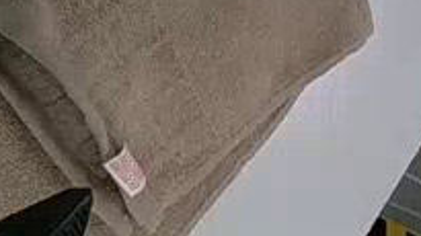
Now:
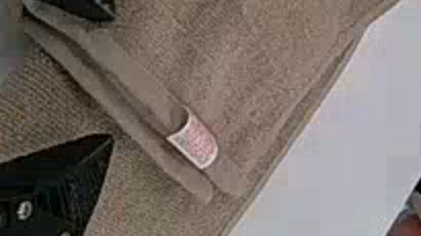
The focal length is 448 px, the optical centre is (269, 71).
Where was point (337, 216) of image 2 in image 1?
out of view
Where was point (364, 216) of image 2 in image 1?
out of view
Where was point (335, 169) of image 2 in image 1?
out of view
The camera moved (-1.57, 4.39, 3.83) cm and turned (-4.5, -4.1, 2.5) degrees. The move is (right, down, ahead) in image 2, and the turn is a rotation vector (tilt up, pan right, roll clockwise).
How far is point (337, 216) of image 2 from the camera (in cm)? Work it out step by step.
Match in image 1: out of view, so can't triangulate
Depth ≈ 37.1 cm
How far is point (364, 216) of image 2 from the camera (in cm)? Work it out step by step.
Match in image 1: out of view, so can't triangulate
Depth ≈ 40.0 cm
